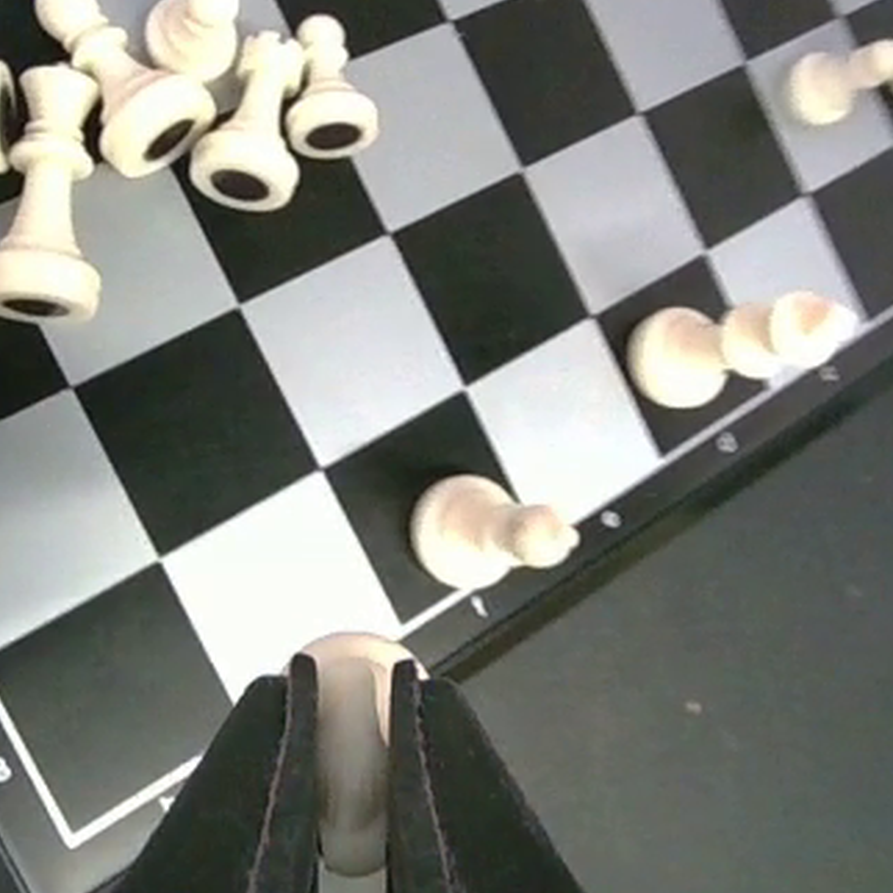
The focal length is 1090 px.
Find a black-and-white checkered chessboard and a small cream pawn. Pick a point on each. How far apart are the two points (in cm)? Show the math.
Black-and-white checkered chessboard: pixel (90, 525), depth ≈ 17.5 cm
Small cream pawn: pixel (331, 123), depth ≈ 18.4 cm
Difference in the image plane ≈ 7.7 cm
Depth difference = 18.4 - 17.5 = 0.9 cm
Total distance = √(difference in the image plane² + depth difference²) = √(7.7² + 0.9²) = 7.8 cm
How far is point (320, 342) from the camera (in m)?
0.191
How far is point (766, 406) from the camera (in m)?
0.224
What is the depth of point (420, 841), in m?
0.062
